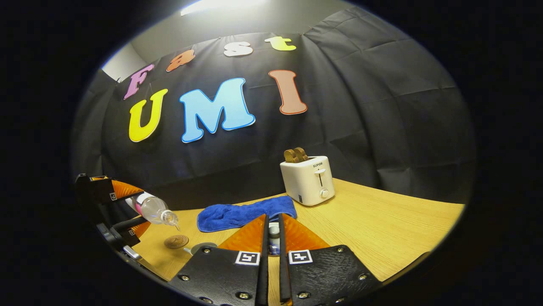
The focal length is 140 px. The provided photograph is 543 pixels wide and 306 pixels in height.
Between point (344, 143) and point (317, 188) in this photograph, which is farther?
point (344, 143)

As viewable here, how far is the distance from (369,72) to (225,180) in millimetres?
954

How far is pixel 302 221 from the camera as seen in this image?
0.338 m

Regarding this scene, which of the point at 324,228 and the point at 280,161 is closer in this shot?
the point at 324,228

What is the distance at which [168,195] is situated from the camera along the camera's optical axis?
550 mm

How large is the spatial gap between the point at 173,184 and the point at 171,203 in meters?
0.130

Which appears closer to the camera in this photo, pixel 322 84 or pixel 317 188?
pixel 317 188

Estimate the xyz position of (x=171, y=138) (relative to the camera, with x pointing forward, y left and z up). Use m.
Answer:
(0.568, 0.530, 0.108)

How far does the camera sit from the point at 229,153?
624mm

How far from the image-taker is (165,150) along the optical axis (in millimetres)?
557

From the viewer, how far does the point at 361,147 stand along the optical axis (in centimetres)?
59.1

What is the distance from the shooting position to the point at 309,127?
28.18 inches

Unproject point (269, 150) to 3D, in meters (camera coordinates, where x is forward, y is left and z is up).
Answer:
(0.663, 0.013, 0.033)

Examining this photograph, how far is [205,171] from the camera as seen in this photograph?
600mm

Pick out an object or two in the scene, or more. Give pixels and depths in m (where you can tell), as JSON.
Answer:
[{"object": "blue towel", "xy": [246, 211], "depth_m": 0.436}, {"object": "white toaster", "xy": [308, 179], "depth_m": 0.406}, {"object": "tilted bottle", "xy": [152, 208]}, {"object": "teapot lid", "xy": [176, 242], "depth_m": 0.252}]

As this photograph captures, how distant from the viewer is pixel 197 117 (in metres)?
0.605

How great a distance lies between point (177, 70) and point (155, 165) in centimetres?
75.6

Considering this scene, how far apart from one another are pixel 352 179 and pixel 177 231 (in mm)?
861
